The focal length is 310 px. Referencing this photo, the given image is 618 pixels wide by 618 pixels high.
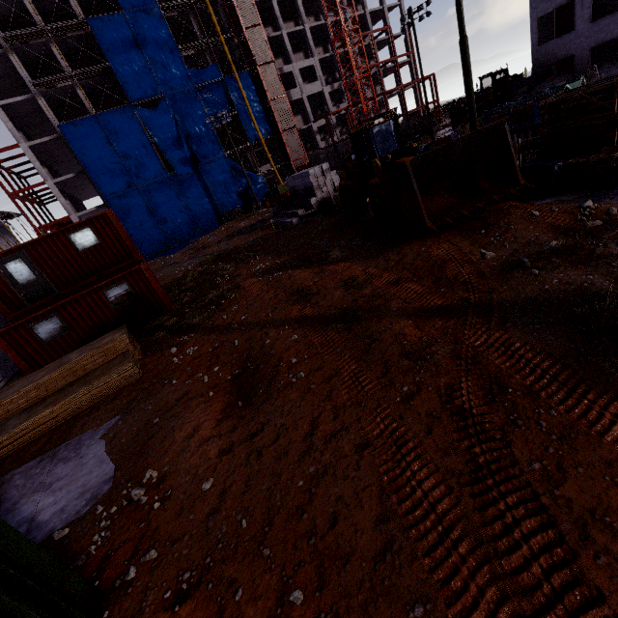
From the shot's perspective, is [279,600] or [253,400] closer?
[279,600]

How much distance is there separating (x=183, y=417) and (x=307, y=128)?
56273mm

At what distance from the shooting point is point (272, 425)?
232 inches

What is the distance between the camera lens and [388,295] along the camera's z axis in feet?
28.0

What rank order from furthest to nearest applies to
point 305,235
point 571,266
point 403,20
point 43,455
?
point 403,20 > point 305,235 > point 43,455 > point 571,266

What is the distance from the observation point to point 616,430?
368 cm

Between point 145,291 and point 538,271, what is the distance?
14.4 metres

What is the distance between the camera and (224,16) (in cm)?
3962

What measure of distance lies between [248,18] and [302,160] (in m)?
18.4

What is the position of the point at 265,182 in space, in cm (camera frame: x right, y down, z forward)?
(-642, -1856, 4516)

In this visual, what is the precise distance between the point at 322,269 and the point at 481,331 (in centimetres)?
709

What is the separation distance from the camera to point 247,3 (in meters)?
38.2

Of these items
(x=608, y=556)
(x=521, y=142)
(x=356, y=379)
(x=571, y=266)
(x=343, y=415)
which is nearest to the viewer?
(x=608, y=556)

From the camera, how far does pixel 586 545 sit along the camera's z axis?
9.78 ft

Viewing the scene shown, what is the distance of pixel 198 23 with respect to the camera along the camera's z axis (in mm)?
40969

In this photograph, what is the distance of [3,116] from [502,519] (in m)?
49.8

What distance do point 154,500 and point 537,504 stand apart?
560 cm

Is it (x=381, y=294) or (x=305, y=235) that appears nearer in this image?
(x=381, y=294)

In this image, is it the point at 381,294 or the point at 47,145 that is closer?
the point at 381,294

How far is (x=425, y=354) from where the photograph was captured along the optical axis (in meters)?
5.89

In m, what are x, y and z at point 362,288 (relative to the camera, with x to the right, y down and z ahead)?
(1.63, -0.63, 9.41)

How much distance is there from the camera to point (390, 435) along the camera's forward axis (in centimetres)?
478

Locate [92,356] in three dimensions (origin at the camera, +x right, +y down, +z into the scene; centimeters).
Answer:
(-708, 156, 1009)
